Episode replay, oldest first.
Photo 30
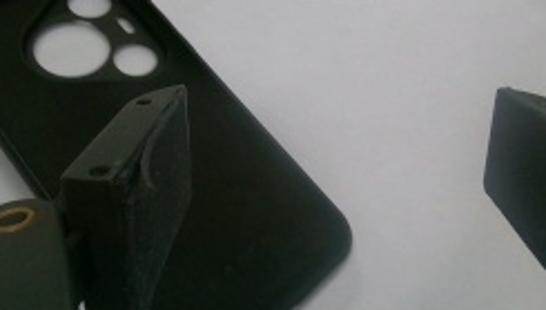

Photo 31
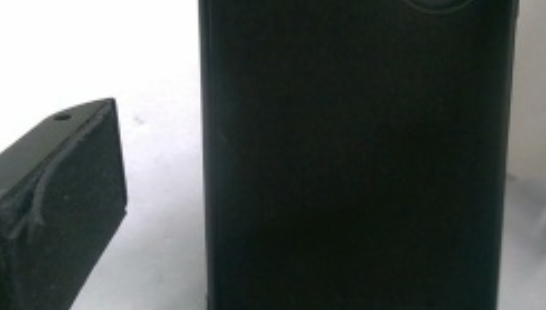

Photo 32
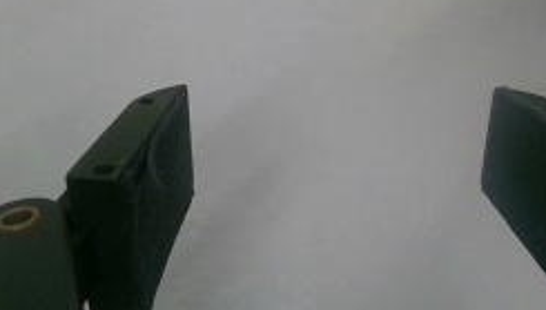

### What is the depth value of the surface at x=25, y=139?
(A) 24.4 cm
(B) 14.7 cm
B

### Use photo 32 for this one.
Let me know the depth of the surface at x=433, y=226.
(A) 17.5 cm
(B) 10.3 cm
A

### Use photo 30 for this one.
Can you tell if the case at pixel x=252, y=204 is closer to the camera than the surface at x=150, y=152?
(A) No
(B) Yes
A

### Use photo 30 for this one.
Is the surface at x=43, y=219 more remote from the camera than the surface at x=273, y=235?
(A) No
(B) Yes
A

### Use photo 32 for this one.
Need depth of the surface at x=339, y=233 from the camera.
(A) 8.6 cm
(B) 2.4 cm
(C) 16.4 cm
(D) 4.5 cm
C

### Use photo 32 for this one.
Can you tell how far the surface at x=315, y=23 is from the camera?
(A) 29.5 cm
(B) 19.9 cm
B

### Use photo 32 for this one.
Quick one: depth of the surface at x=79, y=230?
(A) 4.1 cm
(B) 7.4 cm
B

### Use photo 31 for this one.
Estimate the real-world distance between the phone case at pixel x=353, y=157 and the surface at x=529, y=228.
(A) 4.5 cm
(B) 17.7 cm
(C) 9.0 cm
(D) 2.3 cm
B

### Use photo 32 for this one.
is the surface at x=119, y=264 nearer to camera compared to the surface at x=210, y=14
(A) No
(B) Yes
B

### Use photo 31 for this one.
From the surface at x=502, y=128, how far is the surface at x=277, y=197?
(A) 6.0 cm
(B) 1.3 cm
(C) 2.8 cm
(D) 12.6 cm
A

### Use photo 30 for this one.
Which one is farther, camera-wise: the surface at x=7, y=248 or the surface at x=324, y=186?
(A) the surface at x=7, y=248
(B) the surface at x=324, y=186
B

